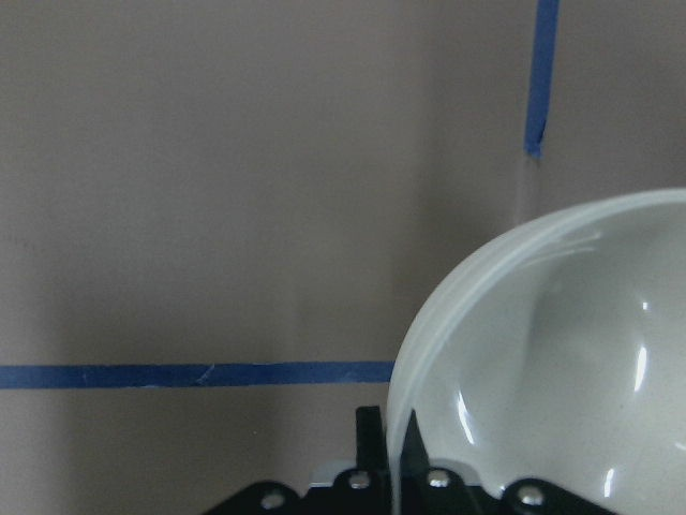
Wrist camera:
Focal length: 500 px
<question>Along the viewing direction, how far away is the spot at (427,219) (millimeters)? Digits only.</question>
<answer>232</answer>
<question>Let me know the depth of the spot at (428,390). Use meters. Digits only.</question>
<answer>0.189</answer>
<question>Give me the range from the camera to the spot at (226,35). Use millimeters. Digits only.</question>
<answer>207</answer>
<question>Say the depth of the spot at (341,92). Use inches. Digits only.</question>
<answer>8.5</answer>
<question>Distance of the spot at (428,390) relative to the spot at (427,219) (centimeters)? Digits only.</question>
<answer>8.0</answer>
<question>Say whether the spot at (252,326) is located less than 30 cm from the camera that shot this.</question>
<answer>yep</answer>
